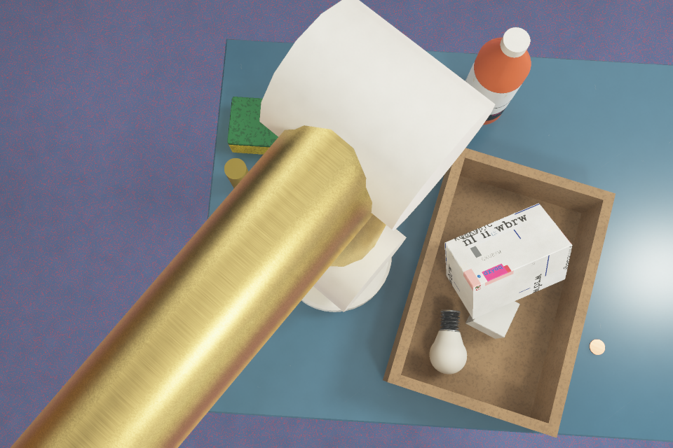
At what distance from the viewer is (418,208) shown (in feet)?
2.842

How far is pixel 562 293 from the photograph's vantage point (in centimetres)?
83.5

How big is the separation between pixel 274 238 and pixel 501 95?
19.13 inches

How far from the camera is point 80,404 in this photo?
1.304 ft

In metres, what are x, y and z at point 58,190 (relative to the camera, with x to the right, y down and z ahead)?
(-0.785, -0.094, 1.836)

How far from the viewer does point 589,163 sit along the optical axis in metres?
0.880

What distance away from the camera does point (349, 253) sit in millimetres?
630

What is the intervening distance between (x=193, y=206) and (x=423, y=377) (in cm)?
115.8

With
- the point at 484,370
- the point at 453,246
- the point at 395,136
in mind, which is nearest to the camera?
the point at 395,136

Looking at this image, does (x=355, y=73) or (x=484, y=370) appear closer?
(x=355, y=73)

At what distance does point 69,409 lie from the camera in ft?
1.308

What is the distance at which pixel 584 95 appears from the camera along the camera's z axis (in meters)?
0.900

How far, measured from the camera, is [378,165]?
0.405 m

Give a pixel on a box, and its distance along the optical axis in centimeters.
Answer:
(507, 260), 72.9 centimeters

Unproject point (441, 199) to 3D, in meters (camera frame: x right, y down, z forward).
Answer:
(0.129, -0.031, 0.802)

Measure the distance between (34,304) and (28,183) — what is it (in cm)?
34.5

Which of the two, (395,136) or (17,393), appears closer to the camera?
(395,136)

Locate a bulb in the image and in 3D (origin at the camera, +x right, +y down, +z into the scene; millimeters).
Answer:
(449, 345), at (136, 147, 785)

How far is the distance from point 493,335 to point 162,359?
0.517 m
